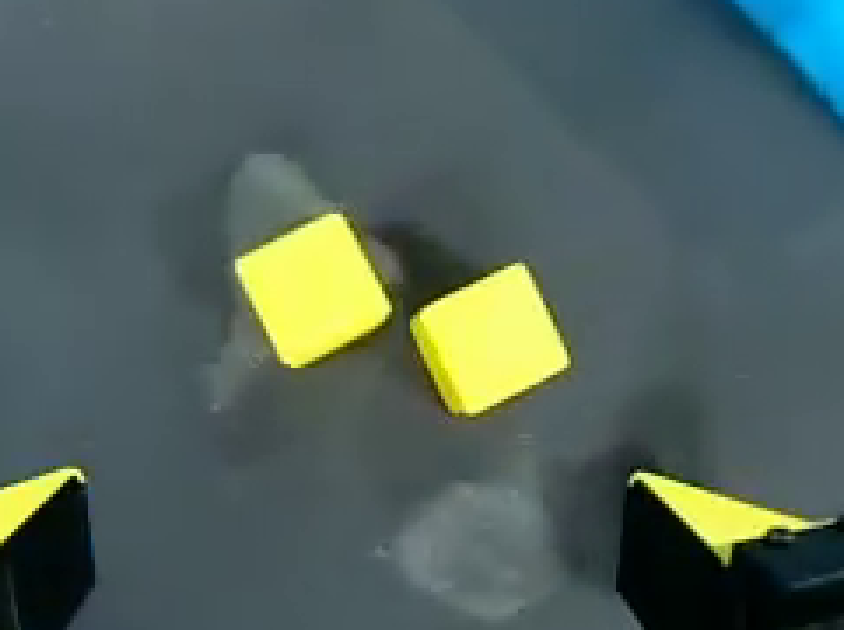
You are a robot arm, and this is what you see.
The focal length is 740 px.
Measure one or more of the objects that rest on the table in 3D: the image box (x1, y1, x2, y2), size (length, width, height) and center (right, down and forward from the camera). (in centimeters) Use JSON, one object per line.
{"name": "yellow cube", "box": [410, 262, 571, 416], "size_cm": [3.4, 3.0, 3.0], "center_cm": [1.6, 0.9, 20.3]}

